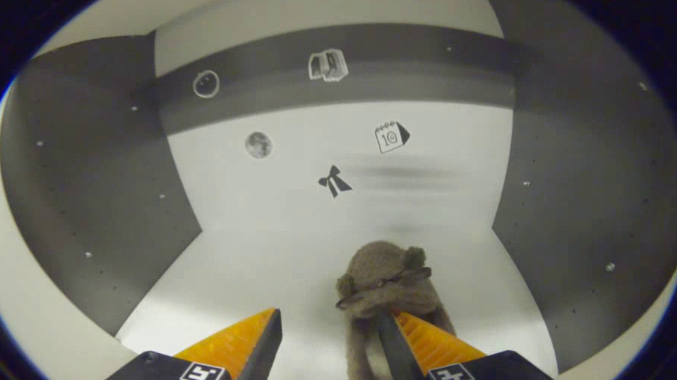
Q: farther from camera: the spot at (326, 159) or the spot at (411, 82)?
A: The spot at (326, 159).
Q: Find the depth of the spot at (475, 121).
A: 24.9 cm.
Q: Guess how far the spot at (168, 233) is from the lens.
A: 29.1 cm.
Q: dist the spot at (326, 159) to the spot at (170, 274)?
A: 29.3 cm.
